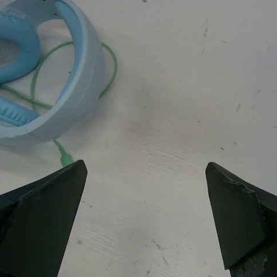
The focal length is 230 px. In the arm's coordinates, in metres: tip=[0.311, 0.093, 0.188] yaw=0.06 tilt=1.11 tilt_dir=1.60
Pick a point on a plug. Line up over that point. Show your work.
Plug: pixel (64, 156)
Where the gripper would land: (144, 180)
Error right in the picture ≈ -0.113 m
Error up in the picture ≈ 0.032 m
Picture right, in the arm's axes = (cos(yaw), sin(yaw)) = (cos(0.06), sin(0.06)) = (0.998, 0.060)
Picture up, in the arm's axes = (-sin(yaw), cos(yaw)) = (-0.060, 0.998)
Move = error right × picture right + error up × picture up = -0.113 × (0.998, 0.060) + 0.032 × (-0.060, 0.998) = (-0.115, 0.025) m
Target = tip + move = (0.311, 0.093) + (-0.115, 0.025) = (0.196, 0.118) m
Distance to move = √((-0.115)² + 0.025²) = 0.118 m
Lined up already (within 0.02 m)? 0.118 ≥ 0.02, so no
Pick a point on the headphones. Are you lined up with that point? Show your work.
Headphones: pixel (27, 59)
Where the gripper would land: (144, 180)
Error right in the picture ≈ -0.166 m
Error up in the picture ≈ 0.161 m
Picture right, in the arm's axes = (cos(yaw), sin(yaw)) = (cos(0.06), sin(0.06)) = (0.998, 0.060)
Picture up, in the arm's axes = (-sin(yaw), cos(yaw)) = (-0.060, 0.998)
Move = error right × picture right + error up × picture up = -0.166 × (0.998, 0.060) + 0.161 × (-0.060, 0.998) = (-0.175, 0.151) m
Target = tip + move = (0.311, 0.093) + (-0.175, 0.151) = (0.136, 0.244) m
Distance to move = √((-0.175)² + 0.151²) = 0.231 m
Lined up (within 0.02 m)? 0.231 ≥ 0.02, so no
